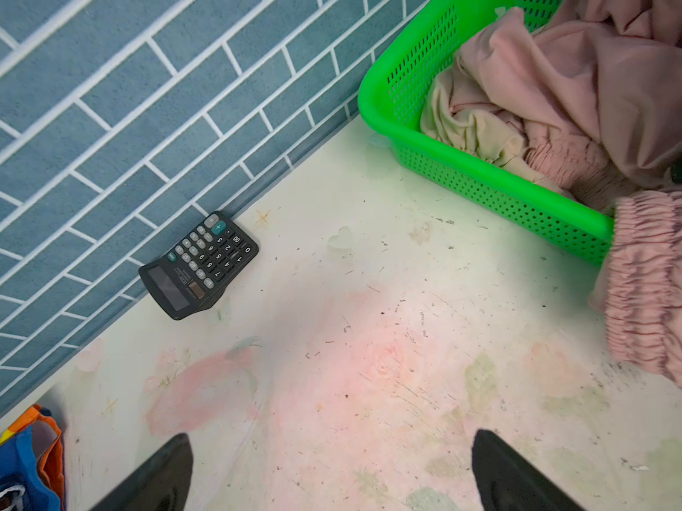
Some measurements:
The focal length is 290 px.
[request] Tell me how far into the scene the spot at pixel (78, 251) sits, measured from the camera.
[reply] about 361 mm
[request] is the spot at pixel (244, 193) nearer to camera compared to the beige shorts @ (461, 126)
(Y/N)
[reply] N
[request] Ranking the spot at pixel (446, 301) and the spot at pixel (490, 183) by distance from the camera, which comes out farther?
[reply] the spot at pixel (446, 301)
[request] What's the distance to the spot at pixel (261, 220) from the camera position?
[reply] about 433 mm
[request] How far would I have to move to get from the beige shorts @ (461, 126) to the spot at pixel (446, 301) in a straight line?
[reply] about 173 mm
